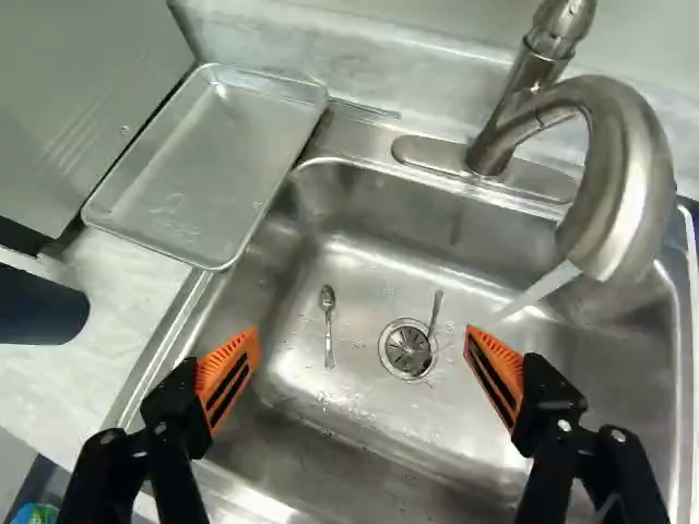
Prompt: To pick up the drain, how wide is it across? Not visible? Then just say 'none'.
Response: 10.2 cm.

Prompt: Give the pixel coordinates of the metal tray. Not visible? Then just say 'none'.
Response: 209,164

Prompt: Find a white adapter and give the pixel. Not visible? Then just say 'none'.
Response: none

